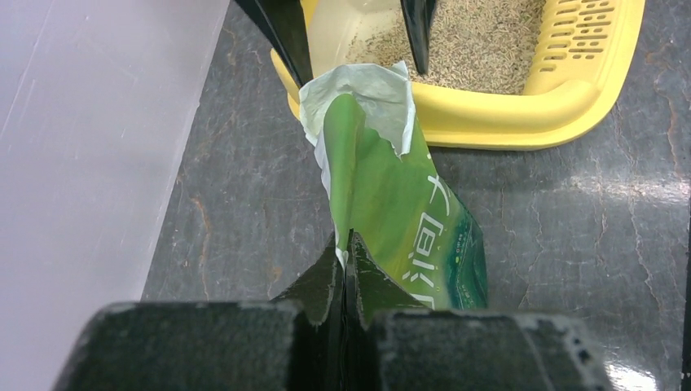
Query: Where along the depth axis is the spot at [157, 157], counting from the camera? Use inches. Reply in plain English.
Result: Depth: 24.2 in.
Query: Estimate the distance between the camera and the spot at [229, 356]. Use inches. Reply in plain English.
Result: Depth: 1.2 in.
Query: From where this photo was taken, how far away is the spot at [444, 294]? Use inches. Reply in plain English.
Result: Its depth is about 9.3 in.
Query: How far do you reckon the spot at [116, 331] is from the spot at [444, 294]? Use inches. Reply in plain English.
Result: roughly 8.9 in
Query: Say the depth of the spot at [107, 144]. Use inches. Reply in plain English.
Result: The spot at [107, 144] sits about 21.4 in away.
Query: Tell me the distance from the camera to the spot at [301, 239]. Use inches. Reply in plain English.
Result: Approximately 19.3 in.
Query: Range to the spot at [311, 273]? Use inches. Reply in plain English.
Result: Approximately 3.9 in.
Query: 0.7 in: is the spot at [116, 331] farther than that from the camera? Answer yes or no.
Result: Yes
